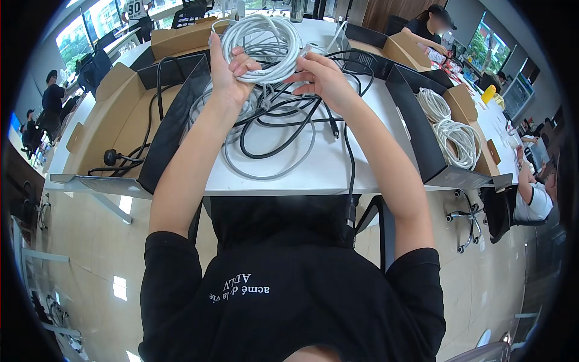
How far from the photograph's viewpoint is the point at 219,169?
28.6 cm

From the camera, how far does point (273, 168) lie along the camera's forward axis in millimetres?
296

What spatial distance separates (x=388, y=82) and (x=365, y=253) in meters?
0.911

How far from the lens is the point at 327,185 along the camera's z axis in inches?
11.58

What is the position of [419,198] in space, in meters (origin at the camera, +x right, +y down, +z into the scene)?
(0.204, 0.022, 0.237)

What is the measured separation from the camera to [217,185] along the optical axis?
275mm

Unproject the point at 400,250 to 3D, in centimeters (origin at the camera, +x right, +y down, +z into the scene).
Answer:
(18.1, 10.6, 24.7)

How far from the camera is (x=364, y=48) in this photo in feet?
1.868

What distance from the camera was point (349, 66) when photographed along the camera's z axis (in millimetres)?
440

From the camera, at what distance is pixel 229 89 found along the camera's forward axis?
0.738 ft

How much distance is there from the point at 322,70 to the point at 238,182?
21.1cm

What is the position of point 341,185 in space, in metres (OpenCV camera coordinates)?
(0.085, 0.001, 0.295)

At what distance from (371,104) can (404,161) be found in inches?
8.92

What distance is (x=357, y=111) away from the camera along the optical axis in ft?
0.804

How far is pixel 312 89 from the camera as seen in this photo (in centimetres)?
28.8
